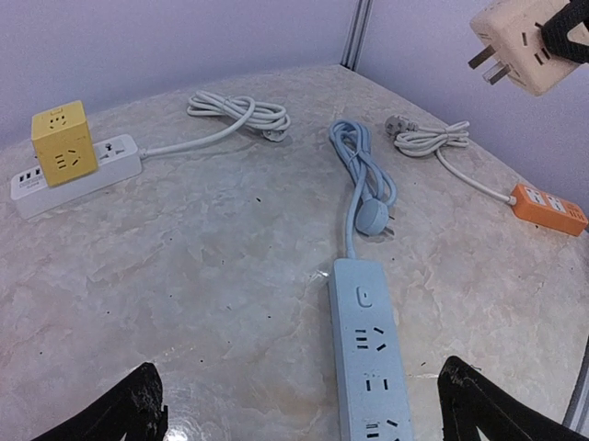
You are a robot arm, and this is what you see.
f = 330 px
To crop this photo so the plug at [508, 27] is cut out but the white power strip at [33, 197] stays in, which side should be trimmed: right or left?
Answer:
right
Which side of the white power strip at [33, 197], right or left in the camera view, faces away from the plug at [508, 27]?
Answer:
left
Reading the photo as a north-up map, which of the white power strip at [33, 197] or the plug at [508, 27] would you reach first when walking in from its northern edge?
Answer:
the plug
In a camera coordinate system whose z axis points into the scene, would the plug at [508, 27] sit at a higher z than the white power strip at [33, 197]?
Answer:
no
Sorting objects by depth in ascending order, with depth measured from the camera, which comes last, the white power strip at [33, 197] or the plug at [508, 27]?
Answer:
the white power strip
